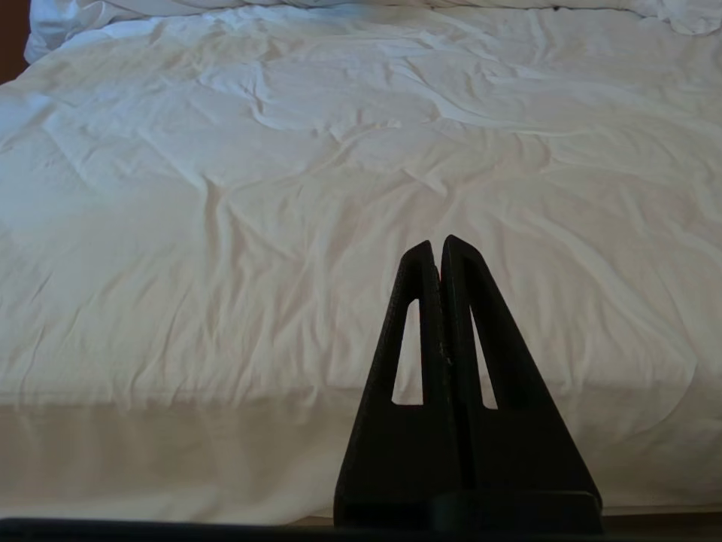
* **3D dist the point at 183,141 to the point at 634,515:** 773 millimeters
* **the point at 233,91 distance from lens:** 869 millimeters
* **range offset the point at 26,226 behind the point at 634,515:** 86 millimeters
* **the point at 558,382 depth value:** 430 millimeters
